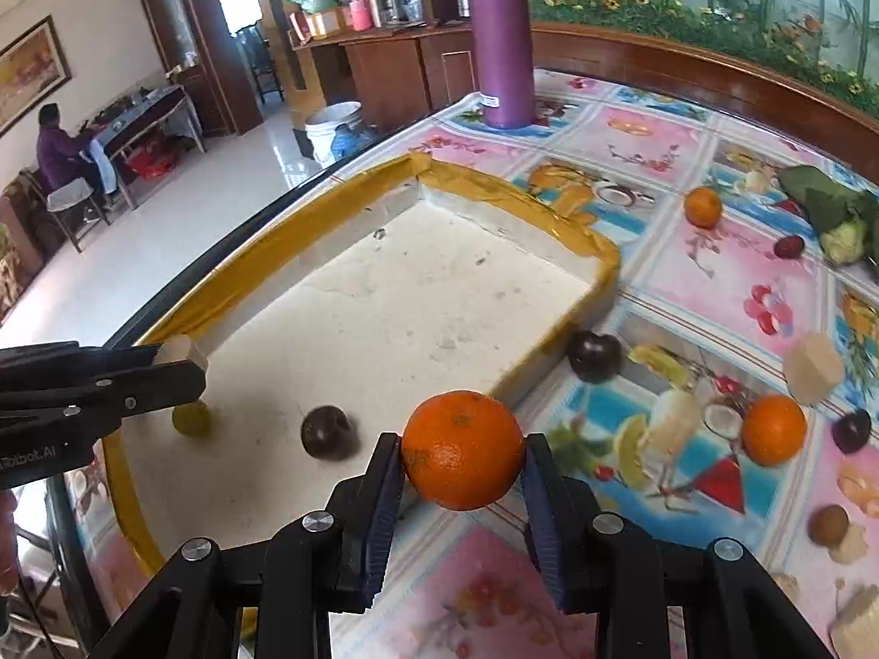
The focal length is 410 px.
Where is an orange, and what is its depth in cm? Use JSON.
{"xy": [464, 451], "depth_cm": 9.8}
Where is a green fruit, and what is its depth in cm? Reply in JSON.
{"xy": [193, 420], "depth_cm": 20.6}
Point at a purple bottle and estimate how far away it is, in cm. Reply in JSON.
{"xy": [501, 35], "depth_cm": 33.6}
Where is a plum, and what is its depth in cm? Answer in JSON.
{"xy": [325, 432], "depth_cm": 18.4}
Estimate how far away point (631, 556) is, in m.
0.063
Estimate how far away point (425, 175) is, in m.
0.292
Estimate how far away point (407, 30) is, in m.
1.180
